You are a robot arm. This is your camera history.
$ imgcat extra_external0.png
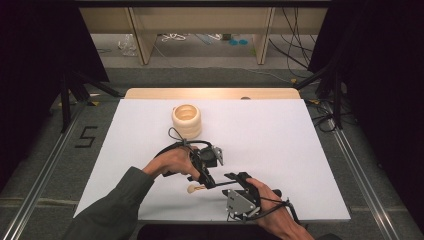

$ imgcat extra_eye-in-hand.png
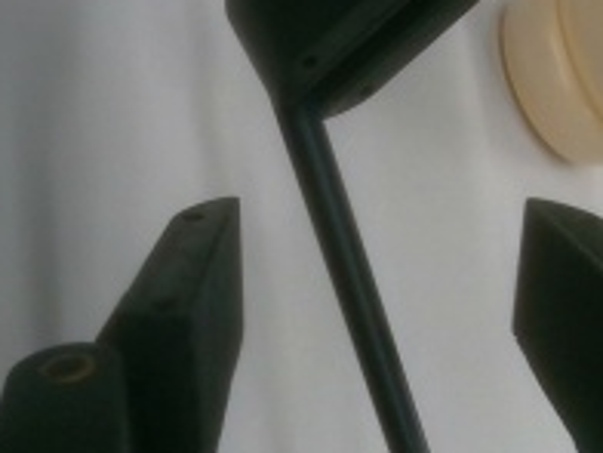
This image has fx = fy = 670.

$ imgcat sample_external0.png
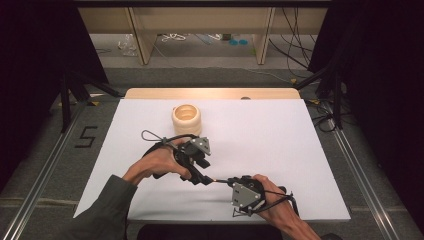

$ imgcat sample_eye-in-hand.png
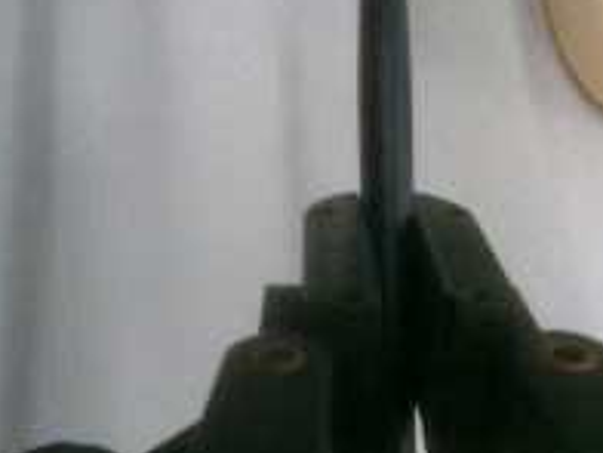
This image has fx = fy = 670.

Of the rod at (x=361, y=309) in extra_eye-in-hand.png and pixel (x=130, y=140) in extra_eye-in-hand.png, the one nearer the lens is the rod at (x=361, y=309) in extra_eye-in-hand.png.
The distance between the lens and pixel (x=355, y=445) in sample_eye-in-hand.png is 8 cm.
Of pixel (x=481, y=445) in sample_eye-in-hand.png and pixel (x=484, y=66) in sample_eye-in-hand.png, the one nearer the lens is pixel (x=481, y=445) in sample_eye-in-hand.png.
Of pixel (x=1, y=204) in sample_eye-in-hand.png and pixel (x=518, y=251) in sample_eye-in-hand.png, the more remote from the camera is pixel (x=518, y=251) in sample_eye-in-hand.png.
